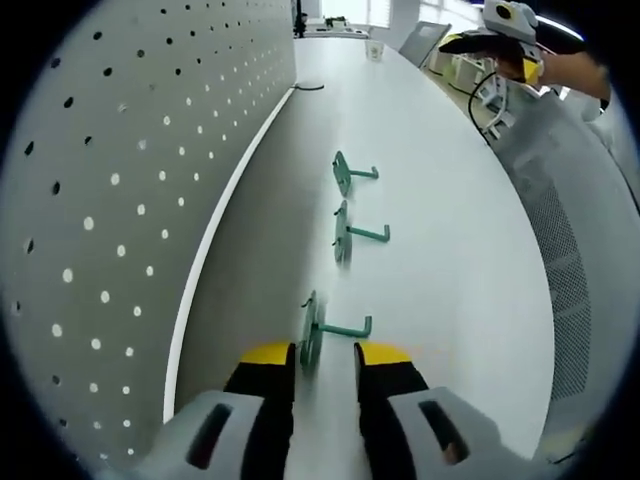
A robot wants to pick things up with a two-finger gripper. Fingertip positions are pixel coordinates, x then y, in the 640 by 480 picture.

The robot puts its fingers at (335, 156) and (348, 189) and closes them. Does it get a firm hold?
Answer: No

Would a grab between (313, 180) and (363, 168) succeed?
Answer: Yes

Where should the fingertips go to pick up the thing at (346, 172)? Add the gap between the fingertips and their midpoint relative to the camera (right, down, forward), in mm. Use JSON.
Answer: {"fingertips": [[323, 180], [358, 173]], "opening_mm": 34, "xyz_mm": [16, -63, 187]}

